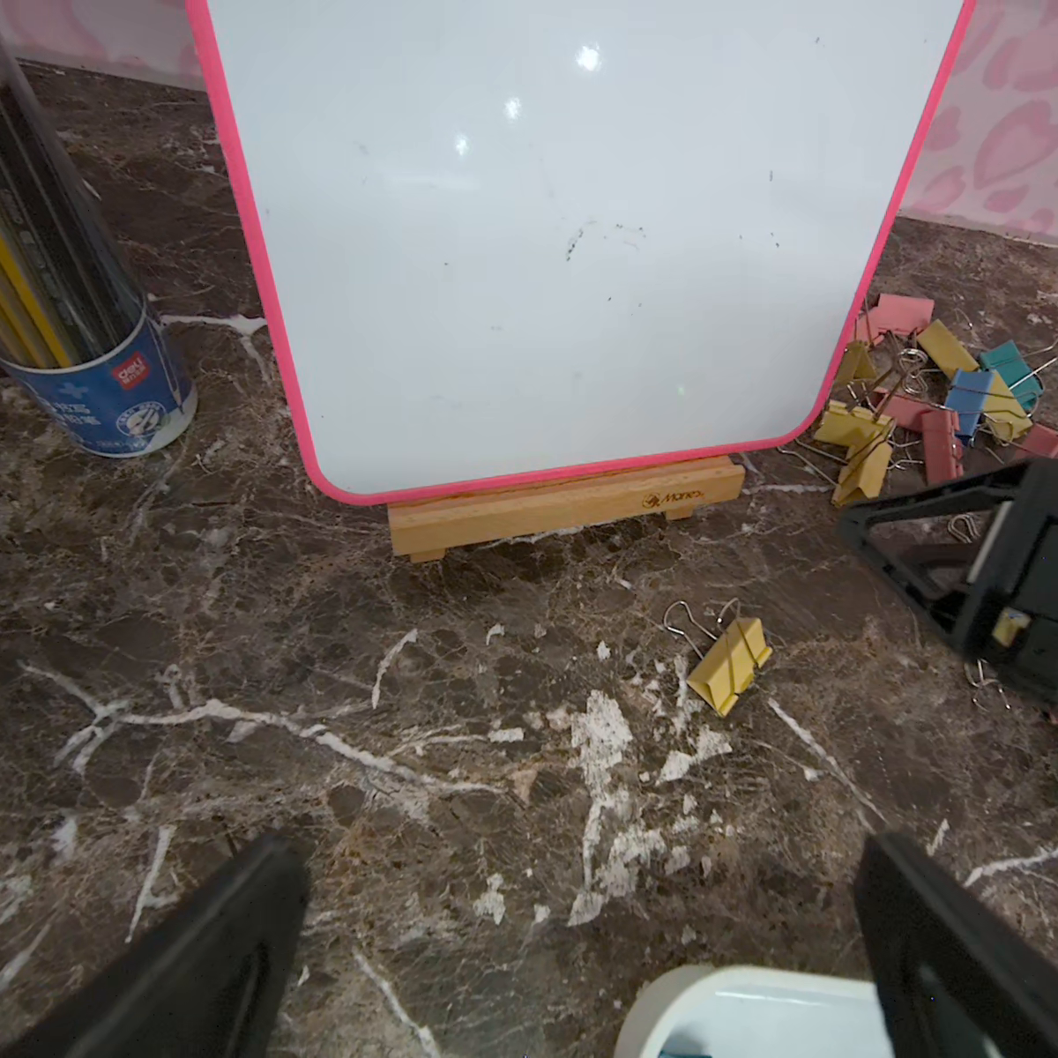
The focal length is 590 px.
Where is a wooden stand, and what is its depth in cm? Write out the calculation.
Location: (432, 526)
Edges: (390, 535), (742, 483)
Span in the image = sqrt((742 - 390)^2 + (535 - 483)^2) = 356 px
Real span: about 18.6 cm
Depth = focal length * real span / span in the image = 590 * 18.6 / 356 = 30.8 cm
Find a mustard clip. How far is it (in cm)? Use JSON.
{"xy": [737, 655], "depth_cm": 32.8}
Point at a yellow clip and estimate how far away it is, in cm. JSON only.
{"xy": [943, 346], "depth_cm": 47.0}
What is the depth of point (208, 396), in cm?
34.5
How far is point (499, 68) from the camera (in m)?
0.197
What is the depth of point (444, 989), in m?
0.259
